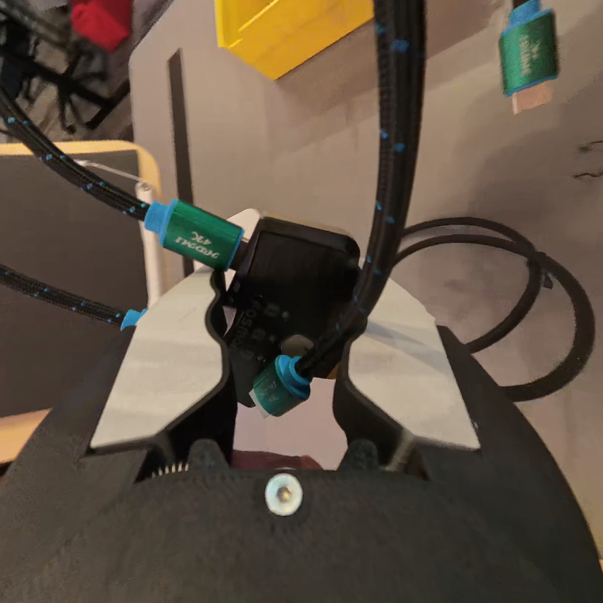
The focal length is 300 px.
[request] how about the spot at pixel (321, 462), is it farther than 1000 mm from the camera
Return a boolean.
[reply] False
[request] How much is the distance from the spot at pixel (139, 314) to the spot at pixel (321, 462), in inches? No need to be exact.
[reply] 14 in.
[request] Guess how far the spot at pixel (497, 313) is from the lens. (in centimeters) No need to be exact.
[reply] 31 cm.
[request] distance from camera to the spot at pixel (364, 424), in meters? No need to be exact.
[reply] 0.07 m.
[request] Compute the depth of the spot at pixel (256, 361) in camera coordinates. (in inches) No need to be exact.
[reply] 5 in.
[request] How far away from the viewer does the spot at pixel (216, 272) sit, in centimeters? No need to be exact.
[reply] 12 cm.
